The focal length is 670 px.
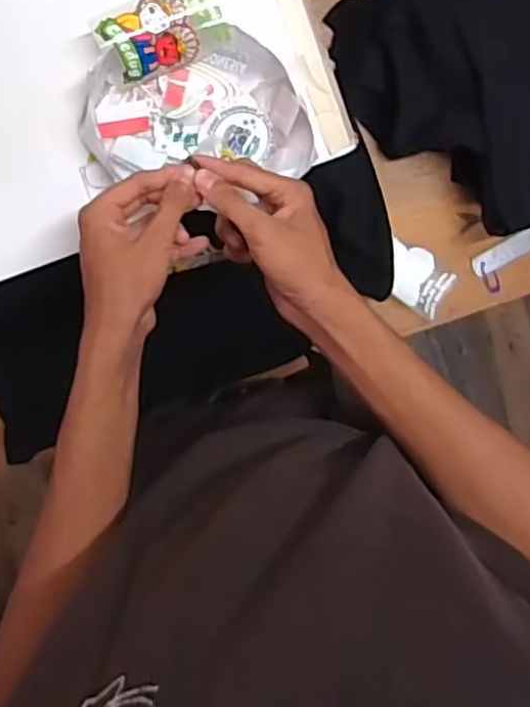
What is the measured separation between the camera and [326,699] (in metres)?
0.28

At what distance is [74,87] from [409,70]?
1.165 ft

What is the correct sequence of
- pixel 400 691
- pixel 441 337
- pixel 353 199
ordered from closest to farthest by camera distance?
pixel 400 691 → pixel 353 199 → pixel 441 337

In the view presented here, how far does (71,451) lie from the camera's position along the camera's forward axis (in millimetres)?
451

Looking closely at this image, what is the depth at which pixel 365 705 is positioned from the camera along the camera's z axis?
27.8 centimetres

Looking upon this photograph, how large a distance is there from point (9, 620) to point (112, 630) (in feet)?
0.43

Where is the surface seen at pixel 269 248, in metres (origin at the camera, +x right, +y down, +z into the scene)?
(0.003, -0.075, 0.467)

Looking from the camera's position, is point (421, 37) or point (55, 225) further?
point (421, 37)

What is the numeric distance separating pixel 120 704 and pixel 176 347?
19.58 inches

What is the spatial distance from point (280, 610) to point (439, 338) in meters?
1.47

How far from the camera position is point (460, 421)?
0.48 meters

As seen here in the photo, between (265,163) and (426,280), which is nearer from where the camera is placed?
(265,163)

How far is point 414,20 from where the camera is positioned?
0.66 metres

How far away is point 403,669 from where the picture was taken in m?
0.29

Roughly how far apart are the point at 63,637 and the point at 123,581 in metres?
0.04

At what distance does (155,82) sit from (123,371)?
273 millimetres

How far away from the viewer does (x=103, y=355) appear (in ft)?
1.49

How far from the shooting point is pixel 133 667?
1.024ft

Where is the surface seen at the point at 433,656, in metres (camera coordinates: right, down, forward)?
(0.064, 0.113, 0.296)

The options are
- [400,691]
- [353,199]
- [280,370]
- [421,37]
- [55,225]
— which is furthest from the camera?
[280,370]

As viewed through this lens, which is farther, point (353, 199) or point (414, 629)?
point (353, 199)

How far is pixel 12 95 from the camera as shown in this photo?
0.56m

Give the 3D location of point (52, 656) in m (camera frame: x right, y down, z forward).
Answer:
(-0.103, 0.141, 0.346)
